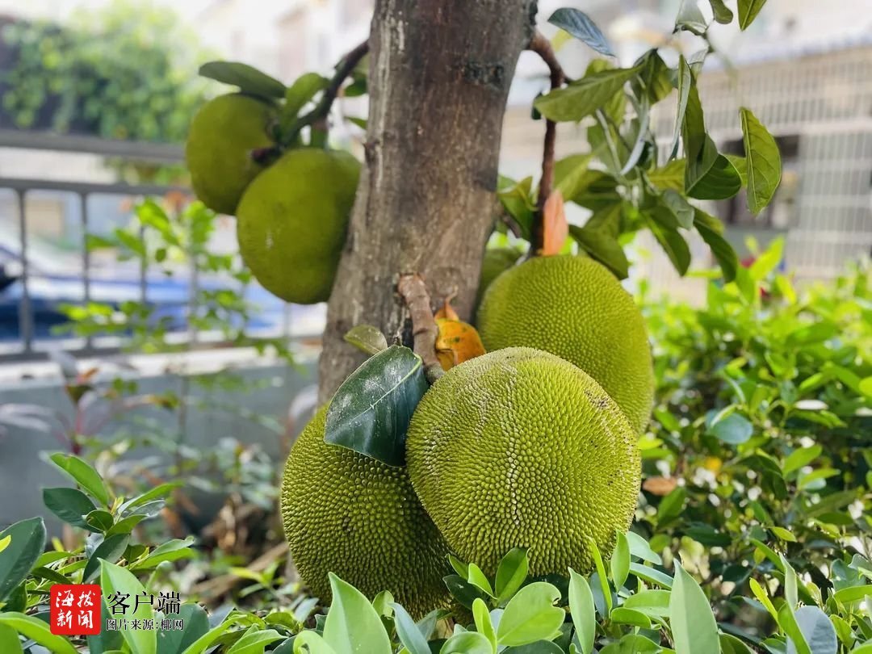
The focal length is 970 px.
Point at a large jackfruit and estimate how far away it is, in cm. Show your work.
Pixel: (523, 461)
Edges: (421, 402), (630, 521)
Size in the image = √((630 − 421)² + (521 − 402)²) = 241 px
Real size ≈ 22.1 cm
Distance = focal length × real size / size in the image = 970 × 22.1 / 241 = 89.0 cm
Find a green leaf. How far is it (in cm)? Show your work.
Pixel: (378, 405)
Edges: (354, 450), (408, 348)
Size in the image = √((408 − 354)² + (450 − 348)²) = 115 px
Real size ≈ 11.3 cm
Distance = focal length × real size / size in the image = 970 × 11.3 / 115 = 95.3 cm
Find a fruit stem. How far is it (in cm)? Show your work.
Pixel: (549, 140)
Edges: (535, 254), (547, 40)
Size in the image = √((547 − 535)² + (254 − 40)²) = 214 px
Real size ≈ 27.9 cm
Distance = focal length × real size / size in the image = 970 × 27.9 / 214 = 126.5 cm
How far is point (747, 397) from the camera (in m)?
1.292
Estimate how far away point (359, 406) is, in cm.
93.2
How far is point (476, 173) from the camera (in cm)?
114.9
